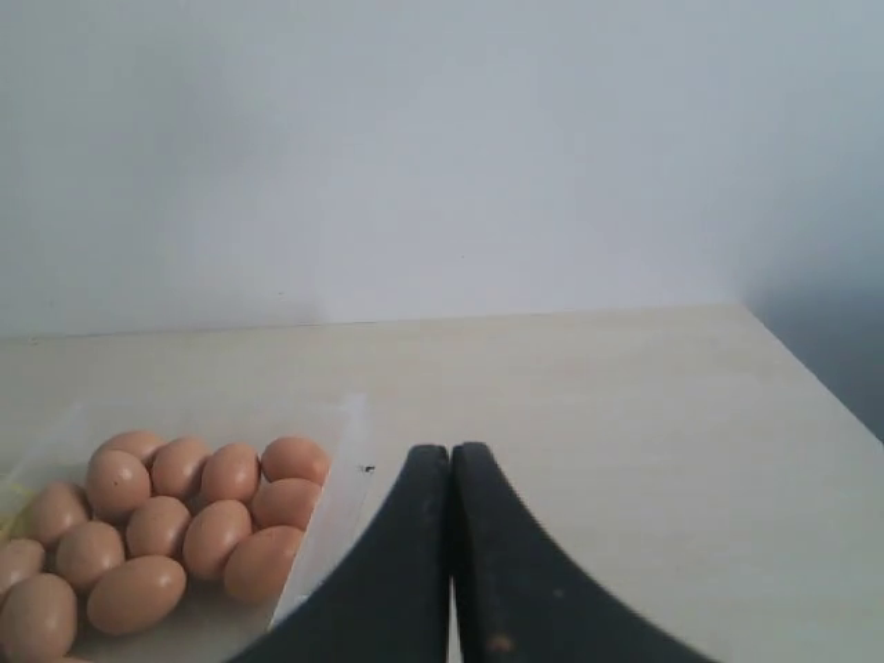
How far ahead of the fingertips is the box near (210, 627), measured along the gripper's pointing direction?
24.9 centimetres.
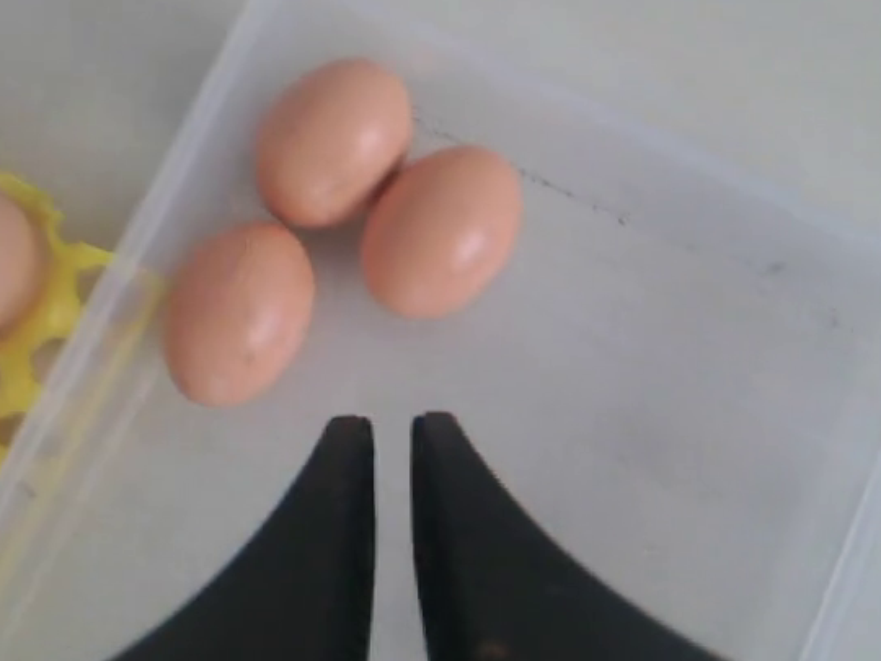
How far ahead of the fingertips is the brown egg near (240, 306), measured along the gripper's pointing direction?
11.2 centimetres.
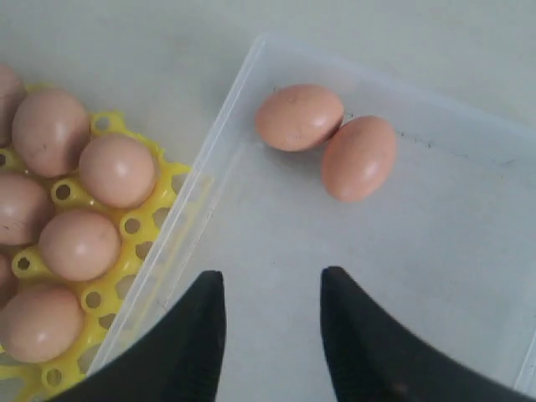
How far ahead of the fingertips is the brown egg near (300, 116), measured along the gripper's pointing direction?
15.2 centimetres.
